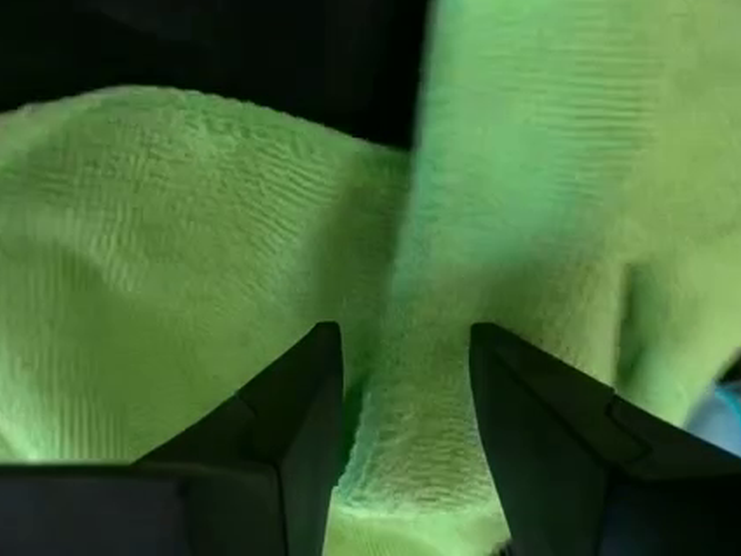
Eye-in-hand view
Prompt: Do we move right or left to line up with the green towel at (70, 271)?
Options: left | right
Response: left

Prompt: How much should the hand move up or down, in its own frame, to line up with the green towel at (70, 271)?
Response: Up 18 mm

